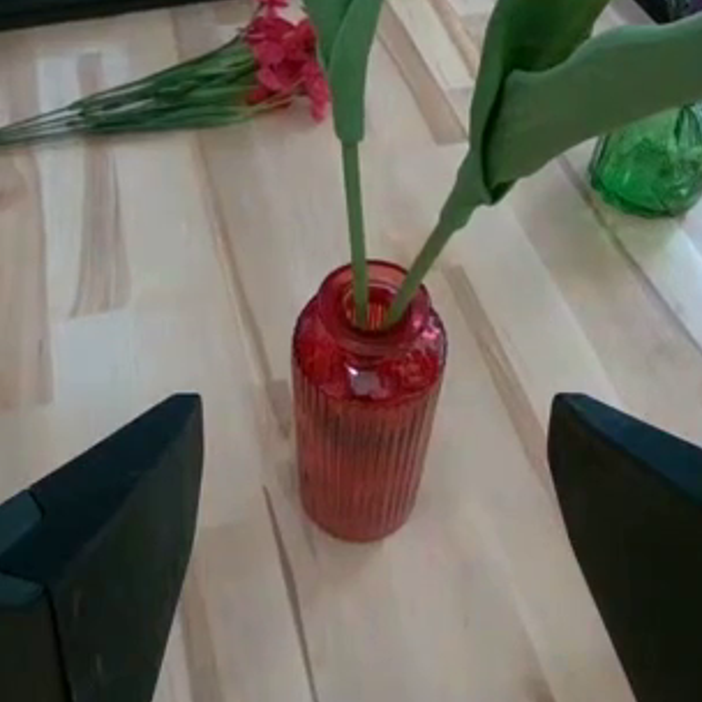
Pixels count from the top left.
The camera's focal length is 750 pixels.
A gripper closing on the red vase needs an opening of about 4.7 cm.
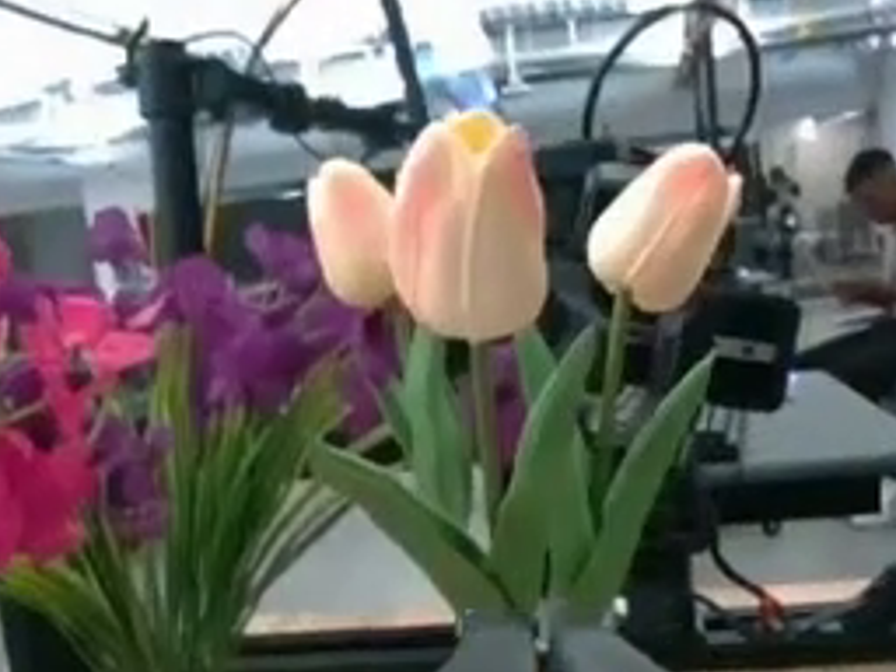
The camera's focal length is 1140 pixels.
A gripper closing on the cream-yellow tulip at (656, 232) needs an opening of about 2.9 cm.
